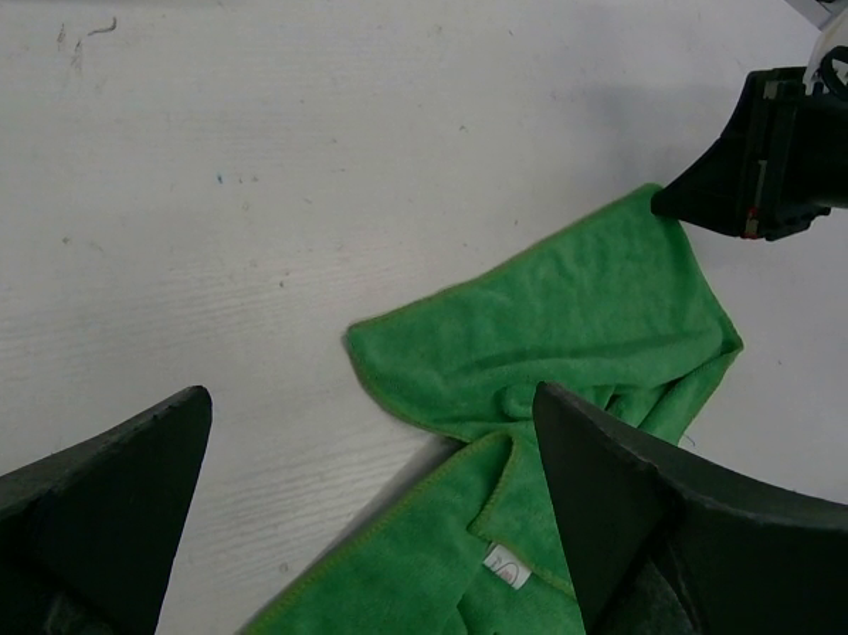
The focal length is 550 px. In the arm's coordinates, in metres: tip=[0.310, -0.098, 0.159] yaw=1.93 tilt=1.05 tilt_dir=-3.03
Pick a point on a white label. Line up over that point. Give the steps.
White label: pixel (502, 560)
Spot straight below the gripper: (267, 388)
Offset right in the picture: about 0.142 m
Offset up in the picture: about -0.100 m
Picture right, in the arm's axes = (cos(yaw), sin(yaw)) = (cos(1.93), sin(1.93)) = (-0.352, 0.936)
Picture up, in the arm's axes = (-sin(yaw), cos(yaw)) = (-0.936, -0.352)
Move = offset right * picture right + offset up * picture up = 0.142 * (-0.352, 0.936) + (-0.100) * (-0.936, -0.352) = (0.044, 0.168) m
Goal = tip + move = (0.310, -0.098) + (0.044, 0.168) = (0.354, 0.070) m
Distance to move = sqrt(0.044^2 + 0.168^2) = 0.174 m
Already lined up (within 0.02 m)? 0.174 >= 0.02, so no
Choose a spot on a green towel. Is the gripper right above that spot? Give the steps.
Green towel: pixel (607, 309)
Spot straight below the gripper: (267, 388)
Offset right in the picture: about 0.230 m
Offset up in the picture: about 0.055 m
Picture right, in the arm's axes = (cos(yaw), sin(yaw)) = (cos(1.93), sin(1.93)) = (-0.352, 0.936)
Picture up, in the arm's axes = (-sin(yaw), cos(yaw)) = (-0.936, -0.352)
Move = offset right * picture right + offset up * picture up = 0.230 * (-0.352, 0.936) + 0.055 * (-0.936, -0.352) = (-0.132, 0.196) m
Goal = tip + move = (0.310, -0.098) + (-0.132, 0.196) = (0.178, 0.098) m
Distance to move = sqrt((-0.132)^2 + 0.196^2) = 0.236 m
Lined up (within 0.02 m)? 0.236 >= 0.02, so no
